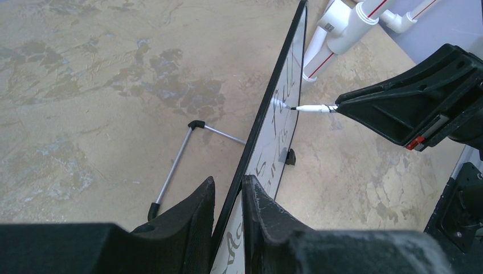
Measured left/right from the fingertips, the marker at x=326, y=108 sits 10.1 centimetres right.
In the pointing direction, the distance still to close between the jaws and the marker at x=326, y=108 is 13.3 centimetres.
